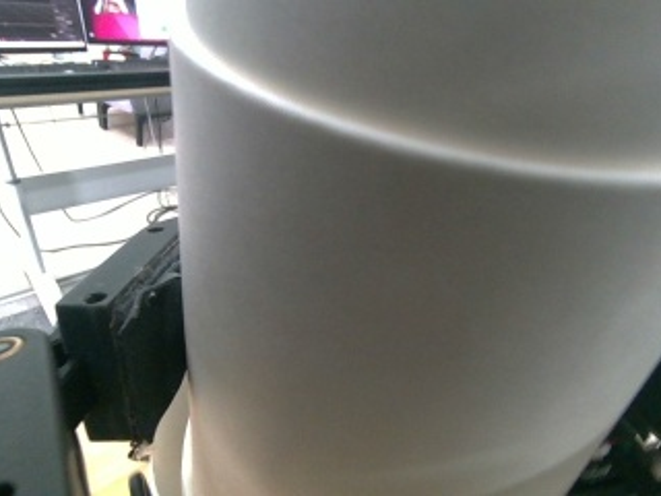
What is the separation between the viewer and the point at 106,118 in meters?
3.294

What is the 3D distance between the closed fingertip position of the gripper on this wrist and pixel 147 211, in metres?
2.398

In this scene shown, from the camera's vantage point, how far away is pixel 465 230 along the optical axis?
4.1 cm

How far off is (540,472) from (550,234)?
4.4 cm

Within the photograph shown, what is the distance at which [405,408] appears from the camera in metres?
0.055

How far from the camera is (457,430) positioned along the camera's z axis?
56 mm

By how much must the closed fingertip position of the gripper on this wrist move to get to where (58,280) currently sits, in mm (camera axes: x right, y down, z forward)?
(-1034, 126, 1625)

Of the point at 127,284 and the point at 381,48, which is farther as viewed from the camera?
the point at 127,284

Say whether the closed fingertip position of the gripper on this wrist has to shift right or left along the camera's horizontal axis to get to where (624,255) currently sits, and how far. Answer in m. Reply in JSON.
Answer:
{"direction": "right", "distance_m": 0.020}

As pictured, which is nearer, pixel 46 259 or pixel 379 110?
pixel 379 110

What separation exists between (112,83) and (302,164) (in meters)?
1.193

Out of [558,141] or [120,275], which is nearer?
[558,141]

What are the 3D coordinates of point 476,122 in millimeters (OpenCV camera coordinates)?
(13, -11, 40)

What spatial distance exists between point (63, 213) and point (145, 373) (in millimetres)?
2469

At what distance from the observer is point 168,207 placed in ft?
7.678

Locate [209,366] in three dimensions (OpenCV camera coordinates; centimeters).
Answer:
(-1.8, 1.8, 6.8)

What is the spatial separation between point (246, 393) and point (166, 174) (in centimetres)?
199.3

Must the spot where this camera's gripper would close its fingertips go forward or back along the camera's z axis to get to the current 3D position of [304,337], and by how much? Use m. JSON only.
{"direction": "back", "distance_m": 0.054}

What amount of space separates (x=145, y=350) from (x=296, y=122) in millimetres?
53

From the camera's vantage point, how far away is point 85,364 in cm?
7.2

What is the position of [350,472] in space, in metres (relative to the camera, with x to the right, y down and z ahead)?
(0.003, 0.032, 0.063)

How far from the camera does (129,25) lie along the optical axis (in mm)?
1605

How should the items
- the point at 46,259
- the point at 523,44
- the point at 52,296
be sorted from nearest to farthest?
the point at 523,44 < the point at 52,296 < the point at 46,259

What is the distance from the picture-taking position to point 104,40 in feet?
5.190

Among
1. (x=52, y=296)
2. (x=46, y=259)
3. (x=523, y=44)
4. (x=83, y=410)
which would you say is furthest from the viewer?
(x=46, y=259)

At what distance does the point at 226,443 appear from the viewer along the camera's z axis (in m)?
0.073

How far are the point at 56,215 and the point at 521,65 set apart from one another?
2520 millimetres
